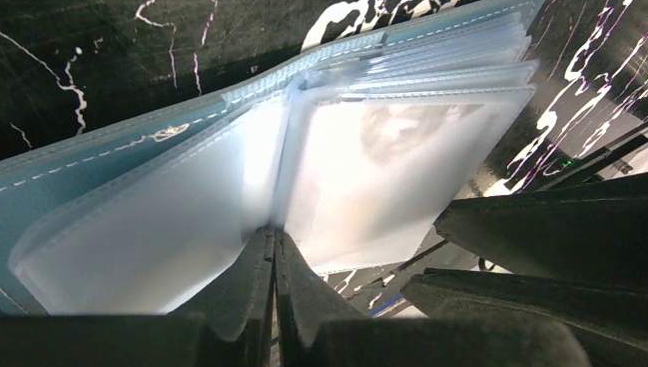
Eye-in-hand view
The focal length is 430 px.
(1) please estimate depth for point (321, 113)
Report lengths in m. Answer in a sentence.
Solution: The depth is 0.100 meters.
(2) please estimate depth for point (393, 257)
Report lengths in m. Answer in a sentence.
Solution: The depth is 0.173 meters.
(3) please estimate depth for point (277, 137)
Report lengths in m. Answer in a sentence.
Solution: The depth is 0.104 meters.
(4) please estimate depth for point (603, 358)
Report lengths in m. Answer in a sentence.
Solution: The depth is 0.115 meters.
